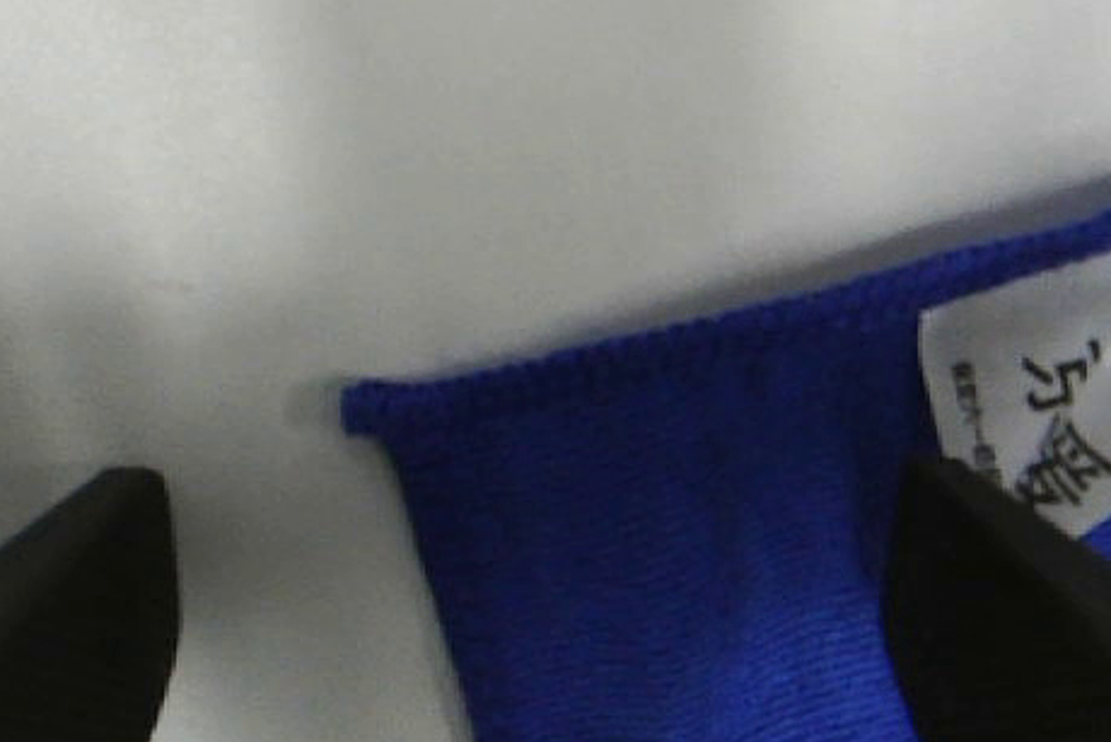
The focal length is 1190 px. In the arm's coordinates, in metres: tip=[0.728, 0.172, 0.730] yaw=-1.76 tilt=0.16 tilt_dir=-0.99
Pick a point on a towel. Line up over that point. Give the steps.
Towel: pixel (728, 583)
Spot straight below the gripper: (526, 551)
Error right in the image ≈ 0.020 m
Error up in the image ≈ -0.002 m
Image right, in the arm's axes = (cos(yaw), sin(yaw)) = (cos(-1.76), sin(-1.76)) = (-0.188, -0.982)
Image up, in the arm's axes = (-sin(yaw), cos(yaw)) = (0.982, -0.188)
Move = error right * image right + error up * image up = 0.020 * (-0.188, -0.982) + (-0.002) * (0.982, -0.188) = (-0.006, -0.019) m
Target = tip + move = (0.728, 0.172) + (-0.006, -0.019) = (0.722, 0.153) m
Distance to move = sqrt((-0.006)^2 + (-0.019)^2) = 0.01992 m
Lined up before the move (within 0.02 m)? 0.01992 < 0.02, so yes
